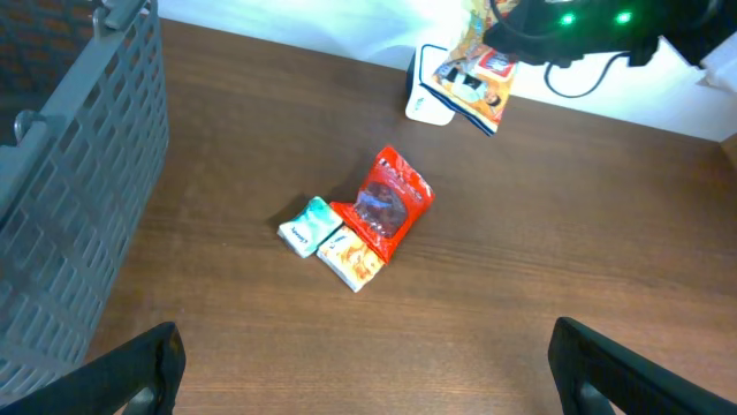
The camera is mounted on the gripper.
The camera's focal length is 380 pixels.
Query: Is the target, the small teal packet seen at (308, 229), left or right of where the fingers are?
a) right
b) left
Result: b
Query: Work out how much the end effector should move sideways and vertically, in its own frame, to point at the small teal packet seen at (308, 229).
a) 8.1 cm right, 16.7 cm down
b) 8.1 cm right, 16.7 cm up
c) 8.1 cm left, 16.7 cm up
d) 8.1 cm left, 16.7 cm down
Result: d
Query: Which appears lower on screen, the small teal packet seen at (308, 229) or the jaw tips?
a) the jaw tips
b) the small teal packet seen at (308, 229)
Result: a
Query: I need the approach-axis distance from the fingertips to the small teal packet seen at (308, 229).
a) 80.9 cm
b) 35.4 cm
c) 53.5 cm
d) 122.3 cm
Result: b
